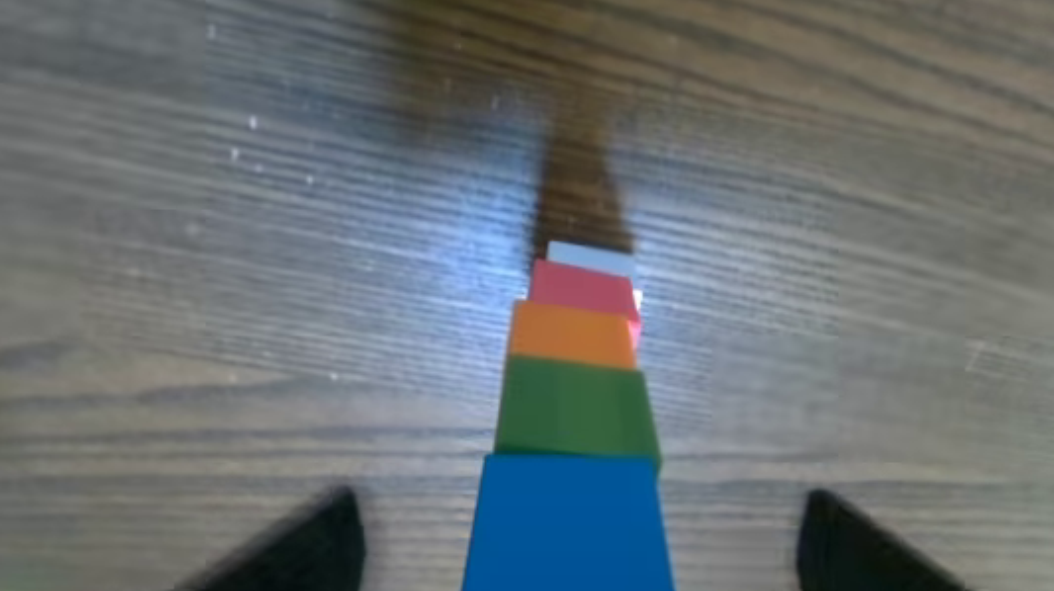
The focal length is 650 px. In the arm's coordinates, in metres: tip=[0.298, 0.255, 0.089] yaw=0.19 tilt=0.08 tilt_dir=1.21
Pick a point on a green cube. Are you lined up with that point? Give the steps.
Green cube: at (574, 412)
Spot straight below the gripper: (583, 499)
Error right in the picture ≈ 0.000 m
Error up in the picture ≈ 0.003 m
Picture right, in the arm's axes = (cos(yaw), sin(yaw)) = (cos(0.19), sin(0.19)) = (0.982, 0.189)
Picture up, in the arm's axes = (-sin(yaw), cos(yaw)) = (-0.189, 0.982)
Move = error right · picture right + error up · picture up = 0.000 · (0.982, 0.189) + 0.003 · (-0.189, 0.982) = (-0.001, 0.003) m
New position = tip + move = (0.298, 0.255) + (-0.001, 0.003) = (0.297, 0.258) m
Distance to move = √((-0.001)² + 0.003²) = 0.003 m
Lined up (within 0.02 m)? 0.003 < 0.02, so yes
